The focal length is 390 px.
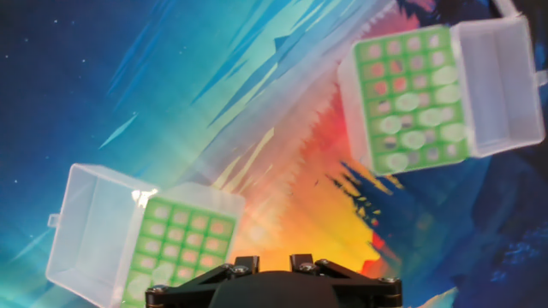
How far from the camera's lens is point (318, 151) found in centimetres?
49.1

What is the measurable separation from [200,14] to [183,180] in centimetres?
20.9

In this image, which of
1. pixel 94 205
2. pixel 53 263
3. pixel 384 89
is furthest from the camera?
pixel 94 205

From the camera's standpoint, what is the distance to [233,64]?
1.583 ft

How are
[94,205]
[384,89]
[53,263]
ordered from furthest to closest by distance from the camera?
[94,205] > [53,263] > [384,89]

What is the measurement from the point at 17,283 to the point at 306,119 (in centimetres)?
43.1

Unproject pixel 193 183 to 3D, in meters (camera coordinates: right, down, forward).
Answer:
(-0.108, 0.031, 0.495)

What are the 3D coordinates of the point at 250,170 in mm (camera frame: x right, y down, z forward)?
(-35, 14, 493)

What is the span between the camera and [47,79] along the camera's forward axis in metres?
0.486

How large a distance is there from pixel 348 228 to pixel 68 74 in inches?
15.90

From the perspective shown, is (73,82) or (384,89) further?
(73,82)

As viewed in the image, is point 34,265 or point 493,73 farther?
point 34,265

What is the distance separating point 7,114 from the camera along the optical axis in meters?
0.490

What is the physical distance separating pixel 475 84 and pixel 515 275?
0.260 metres

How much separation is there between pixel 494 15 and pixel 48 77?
558 mm

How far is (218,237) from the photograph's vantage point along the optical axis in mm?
362

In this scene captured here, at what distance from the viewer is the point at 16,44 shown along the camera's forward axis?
1.583 ft

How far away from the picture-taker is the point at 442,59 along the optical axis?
0.345 metres

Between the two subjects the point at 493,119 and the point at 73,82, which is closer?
the point at 493,119

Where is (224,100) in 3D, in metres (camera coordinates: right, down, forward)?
(-0.066, -0.074, 0.486)

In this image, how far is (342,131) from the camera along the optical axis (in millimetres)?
488

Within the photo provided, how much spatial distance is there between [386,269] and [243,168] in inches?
8.95

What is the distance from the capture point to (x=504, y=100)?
42.4cm
